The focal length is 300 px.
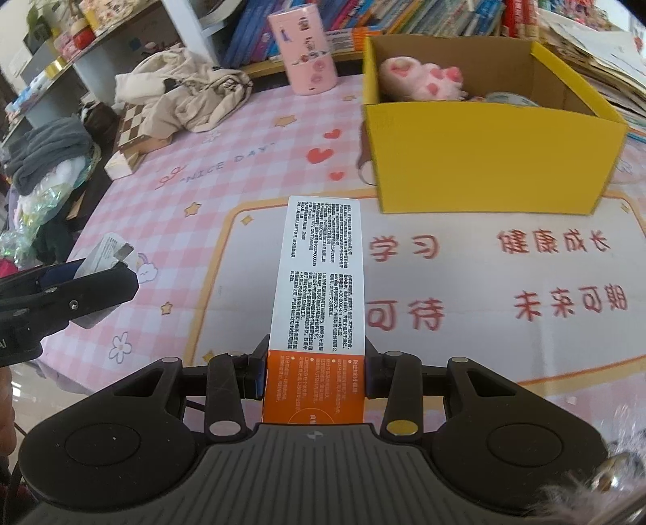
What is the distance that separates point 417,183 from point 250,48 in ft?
1.819

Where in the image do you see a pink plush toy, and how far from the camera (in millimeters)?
(420, 79), 285 millimeters

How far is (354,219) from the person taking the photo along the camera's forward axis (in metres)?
0.142

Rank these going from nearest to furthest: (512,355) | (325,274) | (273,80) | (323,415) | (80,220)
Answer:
(323,415) → (325,274) → (512,355) → (80,220) → (273,80)

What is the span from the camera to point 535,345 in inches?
7.14

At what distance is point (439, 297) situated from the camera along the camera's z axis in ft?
0.742

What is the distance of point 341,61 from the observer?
1.609 feet

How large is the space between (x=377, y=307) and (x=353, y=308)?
125 mm

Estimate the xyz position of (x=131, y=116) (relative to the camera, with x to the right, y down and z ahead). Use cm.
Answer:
(-39.2, -33.3, 51.1)

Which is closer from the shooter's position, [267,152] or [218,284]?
[218,284]

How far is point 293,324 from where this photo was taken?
0.373 ft

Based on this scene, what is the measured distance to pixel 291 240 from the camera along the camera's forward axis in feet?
0.443

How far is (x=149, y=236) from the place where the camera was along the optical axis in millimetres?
372

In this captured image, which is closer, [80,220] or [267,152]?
[267,152]

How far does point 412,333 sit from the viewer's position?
217mm

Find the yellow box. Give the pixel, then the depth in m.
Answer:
(485, 162), 0.204 m

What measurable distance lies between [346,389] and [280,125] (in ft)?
1.406

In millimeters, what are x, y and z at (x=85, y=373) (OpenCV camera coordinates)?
(-278, 128, 279)

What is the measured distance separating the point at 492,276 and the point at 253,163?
323 millimetres
